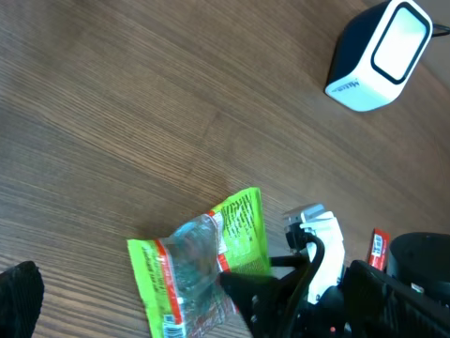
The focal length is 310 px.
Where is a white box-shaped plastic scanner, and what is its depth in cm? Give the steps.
Pixel: (384, 38)
Opposite edges: (342, 33), (412, 71)
Size in the image = sqrt((412 - 342)^2 + (71 - 33)^2) = 80 px
Real size ≈ 10.4 cm
Depth = focal length * real size / size in the image = 310 * 10.4 / 80 = 40.3 cm
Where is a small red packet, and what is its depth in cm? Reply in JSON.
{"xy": [380, 238], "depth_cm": 48.1}
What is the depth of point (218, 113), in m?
0.358
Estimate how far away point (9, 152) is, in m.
0.268
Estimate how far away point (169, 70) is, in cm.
33.2
